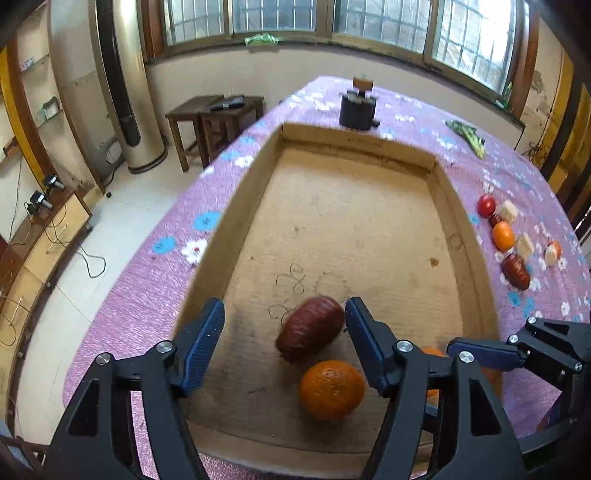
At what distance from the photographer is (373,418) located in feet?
0.330

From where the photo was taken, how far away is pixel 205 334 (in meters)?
0.088

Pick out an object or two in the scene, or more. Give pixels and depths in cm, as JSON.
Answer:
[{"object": "bench cloth", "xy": [148, 295], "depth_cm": 14.5}]

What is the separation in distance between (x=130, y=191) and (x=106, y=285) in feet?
2.610

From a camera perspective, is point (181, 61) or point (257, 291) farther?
point (181, 61)

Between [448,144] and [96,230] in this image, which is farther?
[96,230]

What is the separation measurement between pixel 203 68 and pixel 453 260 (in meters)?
1.736

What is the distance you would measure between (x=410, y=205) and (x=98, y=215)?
1.828 meters

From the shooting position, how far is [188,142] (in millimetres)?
1555

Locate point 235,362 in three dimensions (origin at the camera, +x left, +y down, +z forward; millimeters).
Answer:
(30, 73, 123)

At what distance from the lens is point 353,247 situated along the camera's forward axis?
0.585ft

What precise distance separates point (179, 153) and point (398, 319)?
1.630m

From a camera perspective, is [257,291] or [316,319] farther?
[257,291]

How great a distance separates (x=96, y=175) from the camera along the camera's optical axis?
4.301 ft

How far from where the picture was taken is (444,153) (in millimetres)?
317

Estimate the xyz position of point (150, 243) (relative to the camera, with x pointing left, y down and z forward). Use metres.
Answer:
(0.117, 0.002, 0.176)

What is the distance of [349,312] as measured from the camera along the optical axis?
0.111 meters

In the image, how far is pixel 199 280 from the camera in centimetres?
12.2
